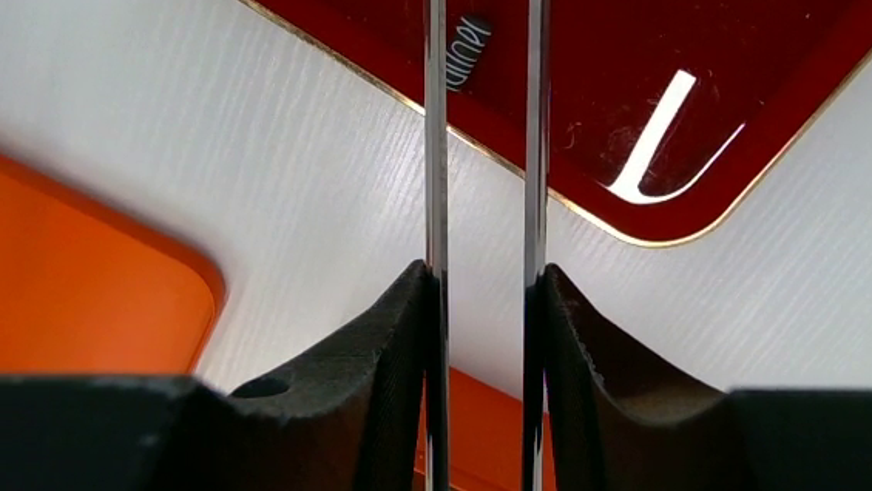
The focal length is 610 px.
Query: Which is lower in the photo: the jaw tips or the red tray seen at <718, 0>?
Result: the jaw tips
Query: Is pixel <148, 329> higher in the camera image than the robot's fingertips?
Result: no
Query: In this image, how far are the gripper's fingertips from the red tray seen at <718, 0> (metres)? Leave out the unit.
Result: 0.129
